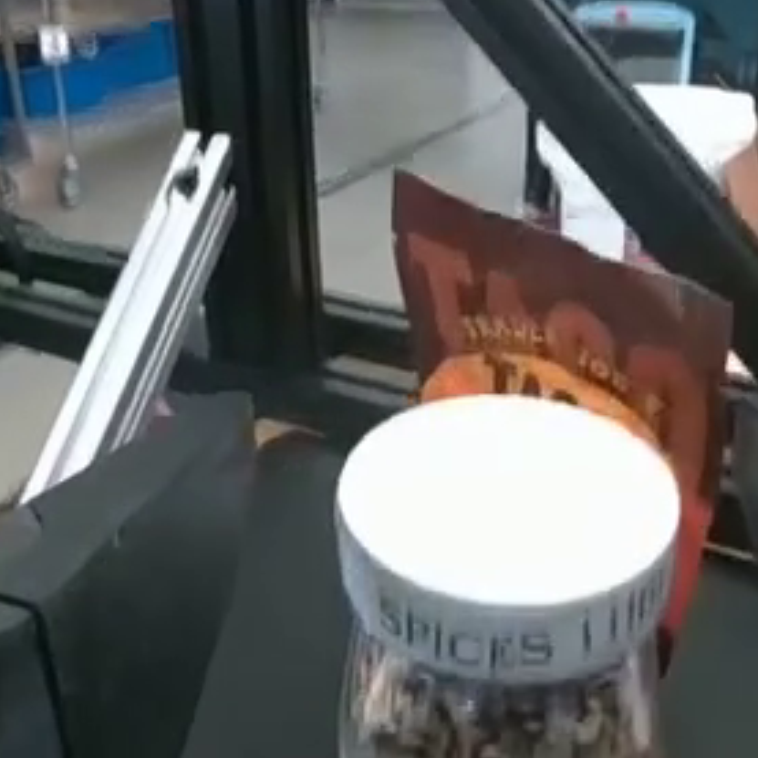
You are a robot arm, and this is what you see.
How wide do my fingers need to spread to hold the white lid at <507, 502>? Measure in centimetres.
4.1 centimetres
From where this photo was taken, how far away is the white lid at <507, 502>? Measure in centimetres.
11.4 centimetres
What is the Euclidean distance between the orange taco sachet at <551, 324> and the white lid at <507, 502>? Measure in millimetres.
58 millimetres
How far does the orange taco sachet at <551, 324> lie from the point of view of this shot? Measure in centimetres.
16.6 centimetres
